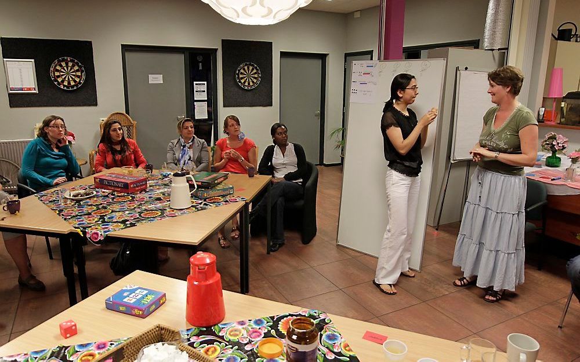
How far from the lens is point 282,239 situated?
3850 mm

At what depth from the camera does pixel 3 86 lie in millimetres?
5258

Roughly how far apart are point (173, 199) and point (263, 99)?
4.58 metres

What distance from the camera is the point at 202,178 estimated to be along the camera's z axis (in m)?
2.99

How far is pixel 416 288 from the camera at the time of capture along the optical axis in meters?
3.09

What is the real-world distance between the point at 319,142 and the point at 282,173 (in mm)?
3825

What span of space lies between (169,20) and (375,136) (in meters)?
4.11

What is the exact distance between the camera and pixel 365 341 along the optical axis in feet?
4.25

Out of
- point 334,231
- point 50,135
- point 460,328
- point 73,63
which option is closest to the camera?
point 460,328

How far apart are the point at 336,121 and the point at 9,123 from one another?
205 inches

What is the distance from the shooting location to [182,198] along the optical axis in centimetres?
256

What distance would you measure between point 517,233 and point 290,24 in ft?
17.4

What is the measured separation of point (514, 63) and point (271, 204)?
3022 mm

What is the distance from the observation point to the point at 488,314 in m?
2.73

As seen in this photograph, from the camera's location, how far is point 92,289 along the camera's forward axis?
304 centimetres

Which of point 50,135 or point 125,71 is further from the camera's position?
point 125,71

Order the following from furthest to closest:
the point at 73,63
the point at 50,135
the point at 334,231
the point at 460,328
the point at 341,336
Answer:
the point at 73,63, the point at 334,231, the point at 50,135, the point at 460,328, the point at 341,336

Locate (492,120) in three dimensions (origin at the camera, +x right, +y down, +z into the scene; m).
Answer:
(1.41, -0.43, 2.83)

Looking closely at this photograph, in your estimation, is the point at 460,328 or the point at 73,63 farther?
the point at 73,63

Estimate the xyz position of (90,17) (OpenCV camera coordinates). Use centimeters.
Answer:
(-273, -224, 556)

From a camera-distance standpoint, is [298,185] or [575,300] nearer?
[575,300]

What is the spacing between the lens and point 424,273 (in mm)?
3336

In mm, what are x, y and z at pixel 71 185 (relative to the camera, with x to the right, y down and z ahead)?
(-1718, 36, 3178)
